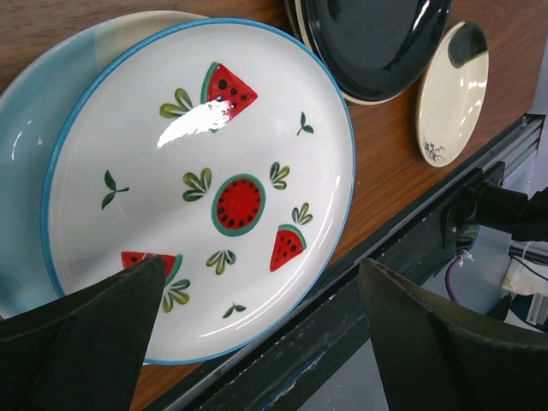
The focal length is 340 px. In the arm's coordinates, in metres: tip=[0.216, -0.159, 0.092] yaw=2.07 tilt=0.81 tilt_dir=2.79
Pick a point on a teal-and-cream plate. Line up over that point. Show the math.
Teal-and-cream plate: pixel (26, 154)
Going straight down, the gripper lands at: (195, 220)
Error right in the picture ≈ -0.073 m
Error up in the picture ≈ 0.046 m
Picture right, in the arm's axes = (cos(yaw), sin(yaw)) = (cos(2.07), sin(2.07)) = (-0.479, 0.878)
Picture up, in the arm's axes = (-sin(yaw), cos(yaw)) = (-0.878, -0.479)
Move = error right × picture right + error up × picture up = -0.073 × (-0.479, 0.878) + 0.046 × (-0.878, -0.479) = (-0.005, -0.086) m
Goal = tip + move = (0.216, -0.159) + (-0.005, -0.086) = (0.211, -0.245) m
Distance to move = √((-0.005)² + (-0.086)²) = 0.086 m
Already lined up (within 0.02 m)? 0.086 ≥ 0.02, so no
